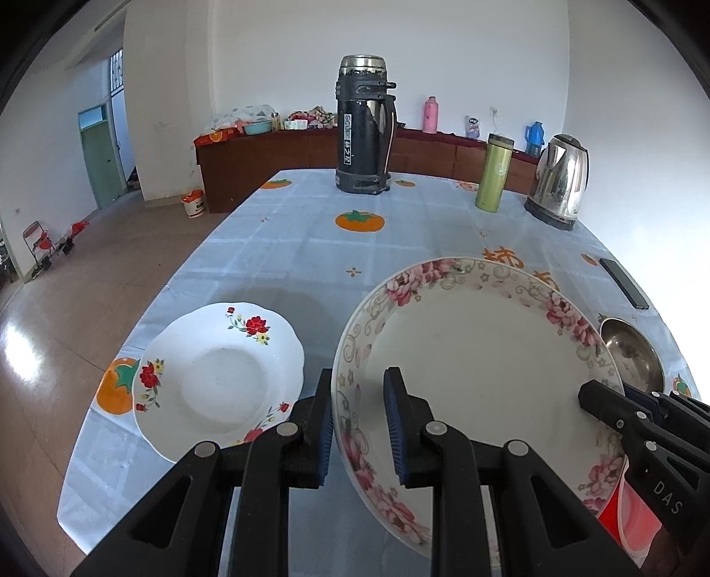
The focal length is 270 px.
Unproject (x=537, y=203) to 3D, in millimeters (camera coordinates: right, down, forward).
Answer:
(471, -269, 566)

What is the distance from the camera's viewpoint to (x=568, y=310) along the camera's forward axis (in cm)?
14.3

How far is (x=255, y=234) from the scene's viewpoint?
0.45 metres

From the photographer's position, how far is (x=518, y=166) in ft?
5.90

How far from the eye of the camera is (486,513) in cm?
9.2

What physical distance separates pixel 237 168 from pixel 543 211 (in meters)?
2.51

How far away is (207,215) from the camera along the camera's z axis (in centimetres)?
249.3

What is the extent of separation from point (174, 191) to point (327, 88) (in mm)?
2291

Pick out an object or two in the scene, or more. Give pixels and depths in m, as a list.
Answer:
- dark thermos (364, 129): 0.491 m
- large pink-flowered plate (479, 351): 0.150 m
- tablecloth (284, 249): 0.407 m
- steel kettle (559, 178): 0.494 m
- green flask (493, 173): 0.507 m
- white red-flowered dish (222, 373): 0.239 m

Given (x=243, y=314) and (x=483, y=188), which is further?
(x=483, y=188)

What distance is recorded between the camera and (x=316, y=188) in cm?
61.7

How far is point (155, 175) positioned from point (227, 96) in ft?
4.87

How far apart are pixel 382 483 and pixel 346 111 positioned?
2.011ft

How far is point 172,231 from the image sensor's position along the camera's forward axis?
2294 millimetres

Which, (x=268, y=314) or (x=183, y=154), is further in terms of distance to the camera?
(x=183, y=154)

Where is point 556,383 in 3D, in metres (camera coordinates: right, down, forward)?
(0.126, 0.050, 0.135)

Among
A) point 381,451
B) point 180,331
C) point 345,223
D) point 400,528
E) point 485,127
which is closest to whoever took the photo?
point 400,528

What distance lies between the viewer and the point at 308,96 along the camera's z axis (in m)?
1.99
